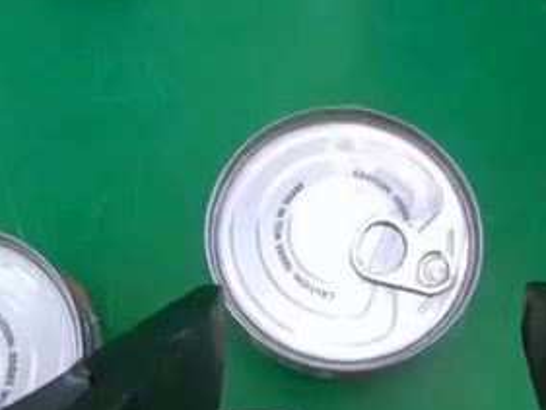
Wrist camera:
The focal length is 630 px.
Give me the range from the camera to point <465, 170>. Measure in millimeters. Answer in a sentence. That's 238 millimetres.
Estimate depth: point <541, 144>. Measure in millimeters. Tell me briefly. Maybe 241 millimetres.
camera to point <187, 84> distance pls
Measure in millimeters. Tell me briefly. About 254 millimetres from the camera.
